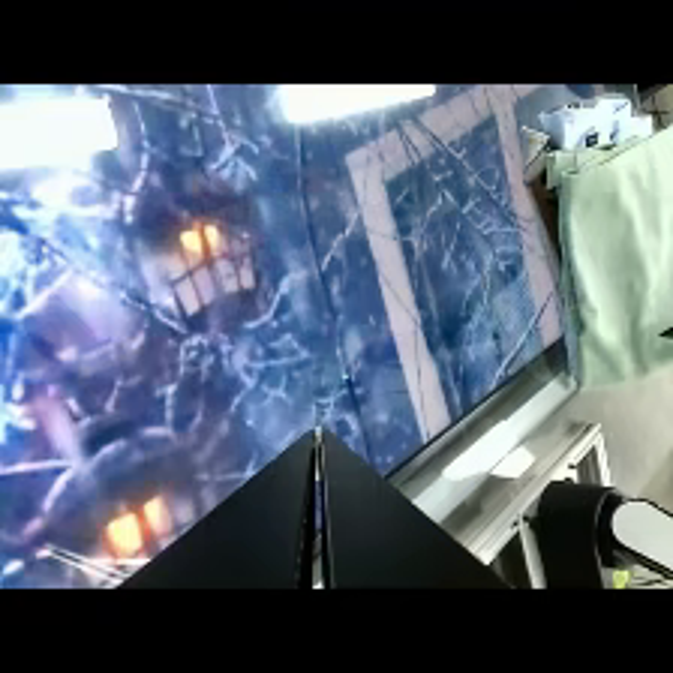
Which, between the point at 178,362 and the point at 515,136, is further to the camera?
the point at 515,136

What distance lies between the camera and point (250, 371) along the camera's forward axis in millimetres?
594

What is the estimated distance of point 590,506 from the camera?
2.647 feet

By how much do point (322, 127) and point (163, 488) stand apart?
0.348 m

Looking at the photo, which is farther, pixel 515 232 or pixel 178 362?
pixel 515 232

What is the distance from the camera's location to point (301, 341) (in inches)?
25.01

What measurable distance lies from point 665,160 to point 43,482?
2.542ft

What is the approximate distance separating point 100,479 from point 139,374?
0.078m

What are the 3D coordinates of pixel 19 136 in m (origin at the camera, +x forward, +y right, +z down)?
(0.456, -0.186, -0.134)

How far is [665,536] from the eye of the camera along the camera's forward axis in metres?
0.766

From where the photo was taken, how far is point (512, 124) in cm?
88.9

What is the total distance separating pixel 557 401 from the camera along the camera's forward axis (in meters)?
0.928

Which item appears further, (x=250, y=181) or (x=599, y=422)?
(x=599, y=422)

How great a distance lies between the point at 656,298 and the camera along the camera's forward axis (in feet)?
2.914

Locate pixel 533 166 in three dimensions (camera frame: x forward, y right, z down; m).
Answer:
(0.893, 0.272, -0.225)

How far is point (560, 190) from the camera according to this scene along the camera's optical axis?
863 millimetres

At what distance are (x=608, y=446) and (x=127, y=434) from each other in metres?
0.779

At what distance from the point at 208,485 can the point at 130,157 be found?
253 mm

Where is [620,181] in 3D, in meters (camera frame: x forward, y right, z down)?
(0.834, 0.355, -0.193)

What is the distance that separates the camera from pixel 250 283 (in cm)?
59.4

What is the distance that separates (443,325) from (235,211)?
30.1 cm
